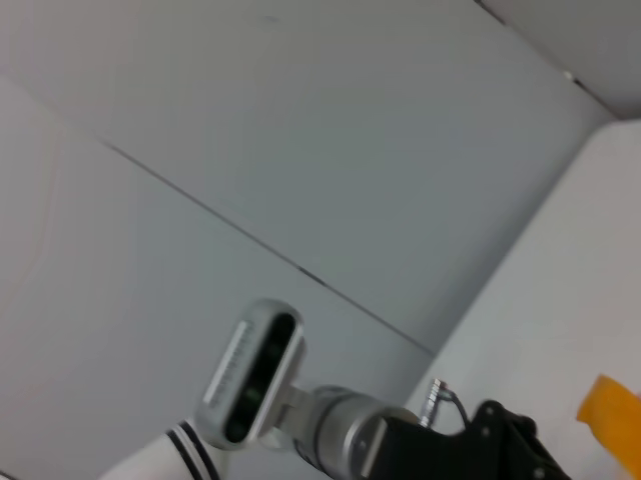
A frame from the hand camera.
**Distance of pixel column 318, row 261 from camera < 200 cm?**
Yes.

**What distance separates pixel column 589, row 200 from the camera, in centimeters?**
About 70.4 cm.

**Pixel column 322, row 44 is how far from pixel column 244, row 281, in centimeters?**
About 32.4 cm.

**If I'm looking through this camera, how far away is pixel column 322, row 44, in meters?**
About 0.764 m.

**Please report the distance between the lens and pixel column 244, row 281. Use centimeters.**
About 82.0 cm.

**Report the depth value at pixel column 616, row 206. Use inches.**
About 25.7 in.

